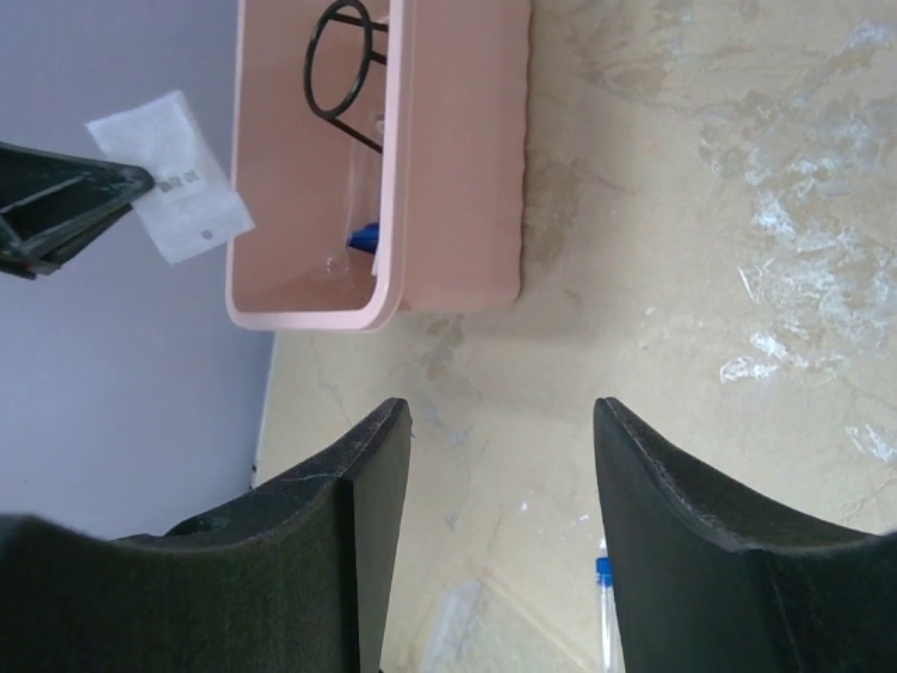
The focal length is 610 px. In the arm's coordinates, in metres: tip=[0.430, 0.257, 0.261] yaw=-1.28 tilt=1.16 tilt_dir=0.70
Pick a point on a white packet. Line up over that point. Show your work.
White packet: pixel (192, 211)
Where the gripper would land: (807, 406)
Offset right in the picture ≈ -0.295 m
Offset up in the picture ≈ 0.124 m
Picture right, in the arm's axes = (cos(yaw), sin(yaw)) = (cos(-1.28), sin(-1.28)) = (0.287, -0.958)
Picture up, in the arm's axes = (-sin(yaw), cos(yaw)) = (0.958, 0.287)
Move = offset right · picture right + offset up · picture up = -0.295 · (0.287, -0.958) + 0.124 · (0.958, 0.287) = (0.034, 0.318) m
New position = tip + move = (0.430, 0.257) + (0.034, 0.318) = (0.464, 0.575) m
Length of the move = √(0.034² + 0.318²) = 0.320 m
Lined up before moving (within 0.02 m)? 0.320 ≥ 0.02, so no
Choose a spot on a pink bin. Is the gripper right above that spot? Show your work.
Pink bin: pixel (436, 108)
Where the gripper would land: (807, 406)
Offset right in the picture ≈ -0.169 m
Offset up in the picture ≈ 0.182 m
Picture right, in the arm's axes = (cos(yaw), sin(yaw)) = (cos(-1.28), sin(-1.28)) = (0.287, -0.958)
Picture up, in the arm's axes = (-sin(yaw), cos(yaw)) = (0.958, 0.287)
Move = offset right · picture right + offset up · picture up = -0.169 · (0.287, -0.958) + 0.182 · (0.958, 0.287) = (0.126, 0.214) m
New position = tip + move = (0.430, 0.257) + (0.126, 0.214) = (0.556, 0.471) m
Length of the move = √(0.126² + 0.214²) = 0.248 m
Lined up (within 0.02 m)? 0.248 ≥ 0.02, so no
